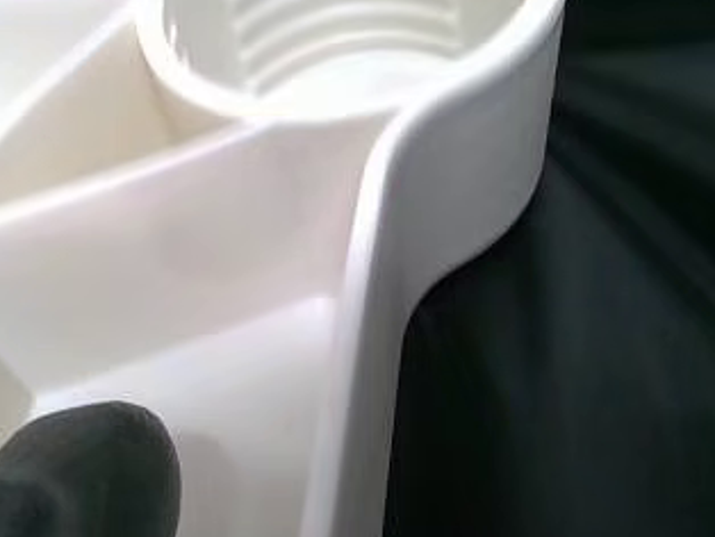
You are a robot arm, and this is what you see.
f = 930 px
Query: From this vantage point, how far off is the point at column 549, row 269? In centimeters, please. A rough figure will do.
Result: approx. 14 centimeters
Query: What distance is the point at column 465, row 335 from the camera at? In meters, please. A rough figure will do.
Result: approx. 0.13 meters
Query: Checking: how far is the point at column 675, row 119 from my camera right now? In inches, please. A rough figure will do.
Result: approx. 6 inches
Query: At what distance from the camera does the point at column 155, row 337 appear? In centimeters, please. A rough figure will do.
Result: approx. 13 centimeters
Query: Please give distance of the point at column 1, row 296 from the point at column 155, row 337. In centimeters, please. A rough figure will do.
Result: approx. 2 centimeters
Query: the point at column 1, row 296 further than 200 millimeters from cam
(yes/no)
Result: no
